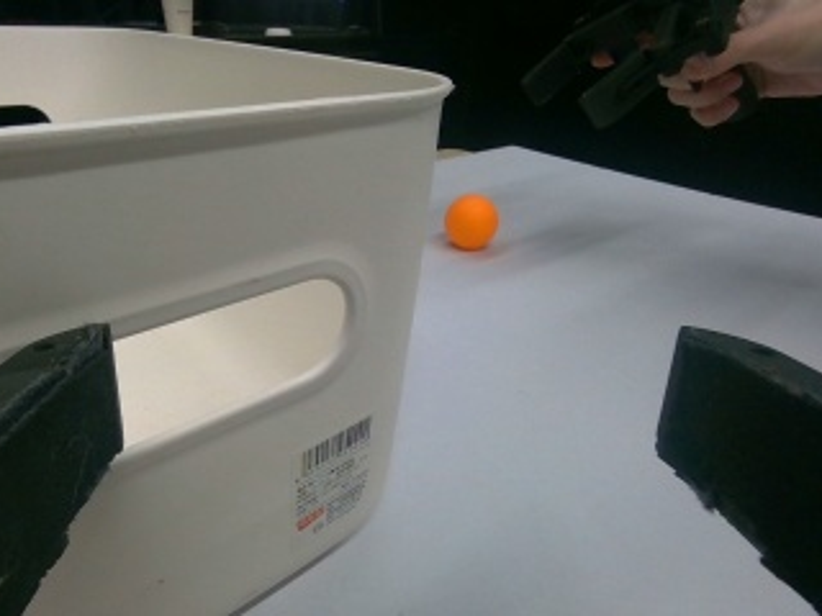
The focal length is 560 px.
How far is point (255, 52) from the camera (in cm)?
21.8
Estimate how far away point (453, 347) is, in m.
0.314
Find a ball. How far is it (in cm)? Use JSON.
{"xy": [471, 222], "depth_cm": 41.3}
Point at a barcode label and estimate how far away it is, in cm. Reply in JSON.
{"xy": [332, 476], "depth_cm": 17.7}
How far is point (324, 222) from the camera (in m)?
0.132
